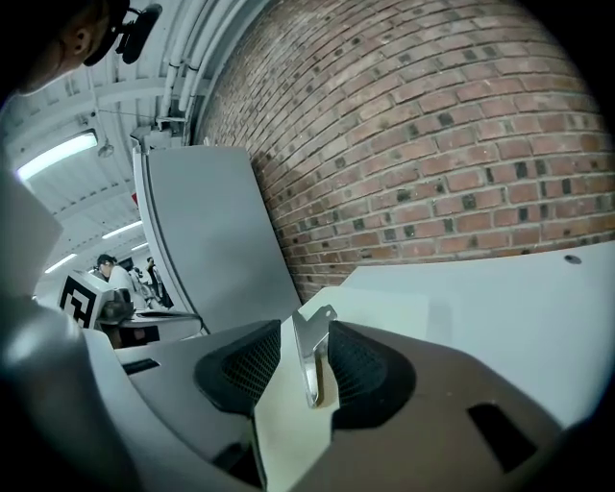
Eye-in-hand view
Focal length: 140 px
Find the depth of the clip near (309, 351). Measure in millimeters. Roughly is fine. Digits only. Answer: 161
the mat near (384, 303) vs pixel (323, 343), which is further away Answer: mat near (384, 303)
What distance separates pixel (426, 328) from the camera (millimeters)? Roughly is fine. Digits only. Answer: 145
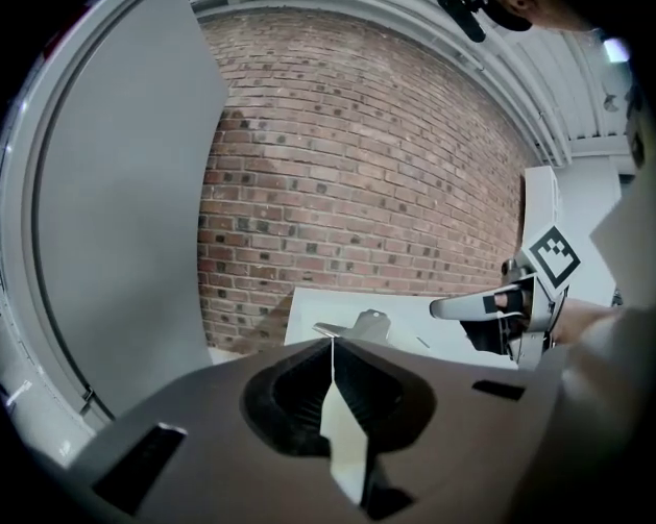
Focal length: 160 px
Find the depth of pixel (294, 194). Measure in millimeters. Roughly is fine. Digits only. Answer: 564
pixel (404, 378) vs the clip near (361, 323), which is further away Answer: clip near (361, 323)
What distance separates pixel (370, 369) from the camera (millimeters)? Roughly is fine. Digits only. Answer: 68
